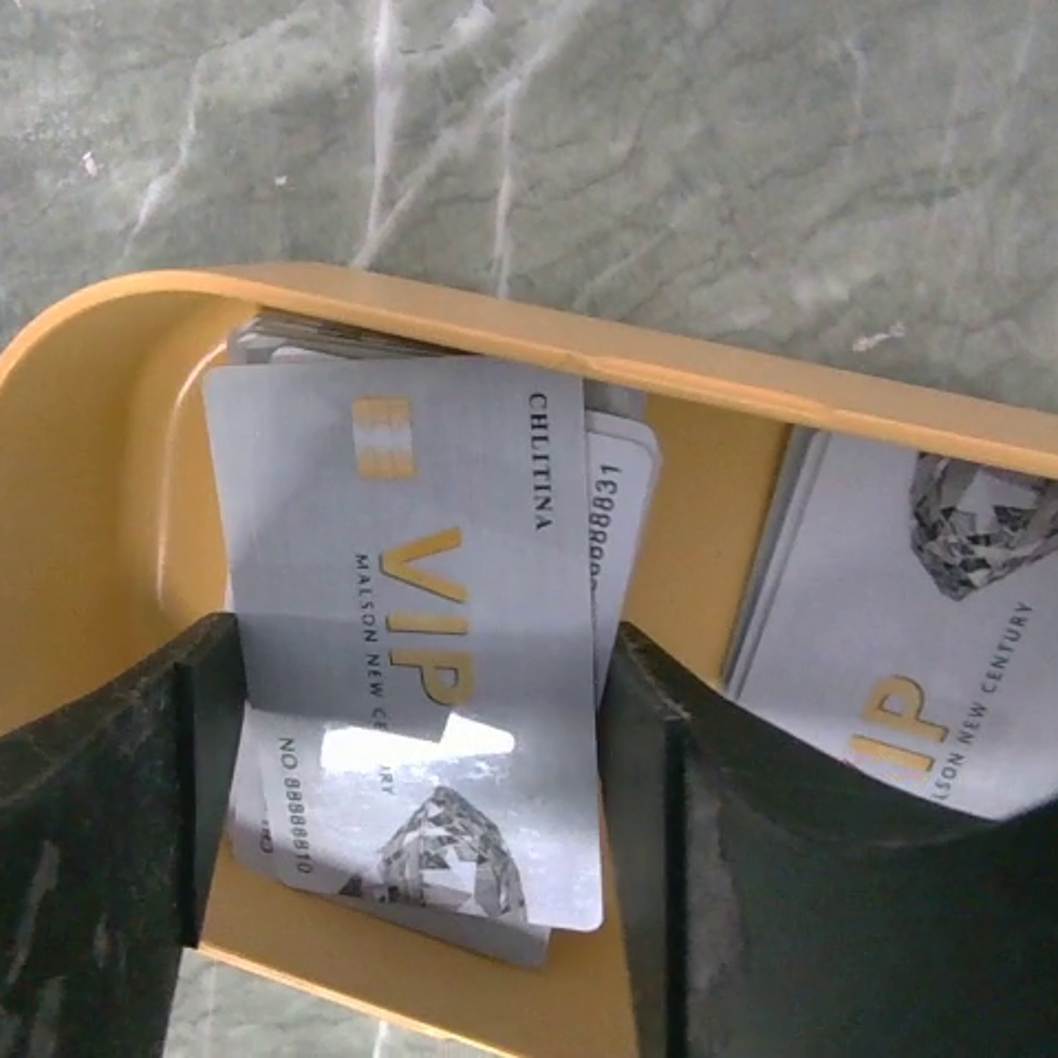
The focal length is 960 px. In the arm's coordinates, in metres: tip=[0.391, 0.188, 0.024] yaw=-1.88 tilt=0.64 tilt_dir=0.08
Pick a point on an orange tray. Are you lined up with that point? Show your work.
Orange tray: at (93, 556)
Spot straight below the gripper: (421, 644)
Error right in the image ≈ -0.054 m
Error up in the image ≈ 0.012 m
Image right, in the arm's axes = (cos(yaw), sin(yaw)) = (cos(-1.88), sin(-1.88)) = (-0.304, -0.953)
Image up, in the arm's axes = (-sin(yaw), cos(yaw)) = (0.953, -0.304)
Move = error right × image right + error up × image up = -0.054 × (-0.304, -0.953) + 0.012 × (0.953, -0.304) = (0.028, 0.048) m
Goal = tip + move = (0.391, 0.188) + (0.028, 0.048) = (0.419, 0.236) m
Distance to move = √(0.028² + 0.048²) = 0.056 m
Lined up (within 0.02 m)? 0.056 ≥ 0.02, so no
